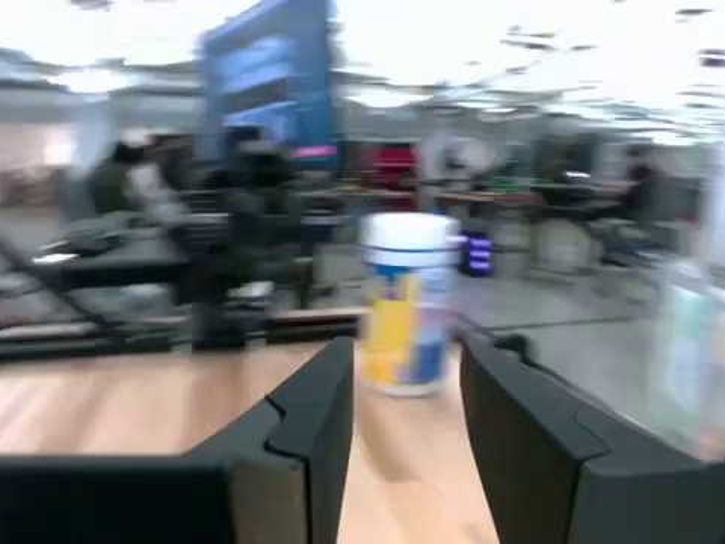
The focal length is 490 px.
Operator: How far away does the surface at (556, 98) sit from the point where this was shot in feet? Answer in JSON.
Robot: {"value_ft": 16.7}
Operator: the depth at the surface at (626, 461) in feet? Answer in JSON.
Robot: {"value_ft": 0.2}
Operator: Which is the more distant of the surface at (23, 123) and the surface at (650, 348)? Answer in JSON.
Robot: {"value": "surface at (23, 123)"}
